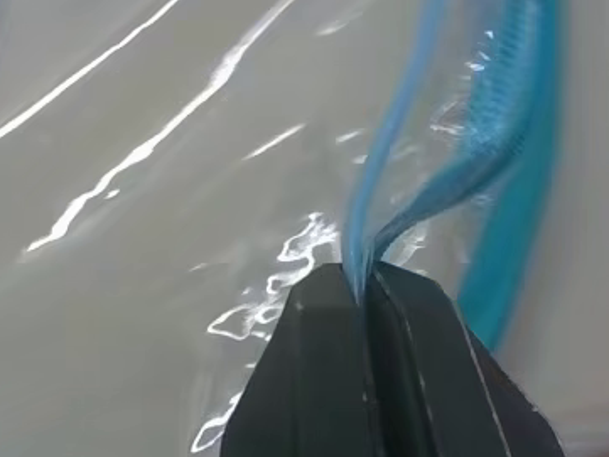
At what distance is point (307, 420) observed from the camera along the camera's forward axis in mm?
61

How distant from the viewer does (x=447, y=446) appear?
0.199 ft

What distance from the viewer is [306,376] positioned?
0.066 m

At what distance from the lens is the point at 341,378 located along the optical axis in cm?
6.6

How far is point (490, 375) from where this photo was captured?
70 mm

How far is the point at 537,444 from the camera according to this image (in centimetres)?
6.3

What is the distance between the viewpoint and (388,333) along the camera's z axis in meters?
0.076

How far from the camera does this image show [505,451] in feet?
0.201

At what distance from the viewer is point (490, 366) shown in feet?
0.233
